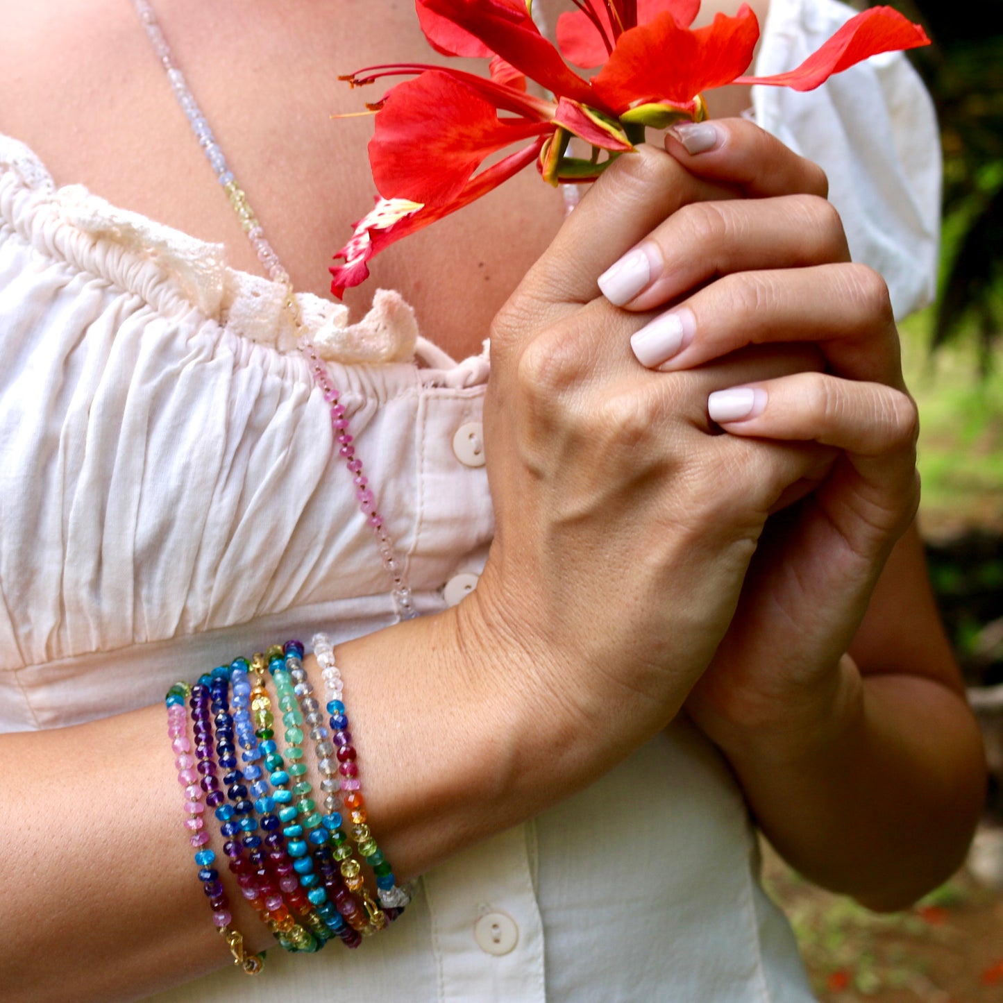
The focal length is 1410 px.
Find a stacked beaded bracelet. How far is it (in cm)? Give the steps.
Pixel: (277, 806)
Endpoints: (225, 668), (322, 945)
Size in the image = √((322 − 225)² + (945 − 668)²) = 293 px
Actual size ≈ 6.3 cm
Depth = focal length × actual size / size in the image = 1410 × 6.3 / 293 = 30.3 cm
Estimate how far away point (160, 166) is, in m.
0.342
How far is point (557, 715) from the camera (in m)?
0.304
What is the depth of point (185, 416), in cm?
31.7
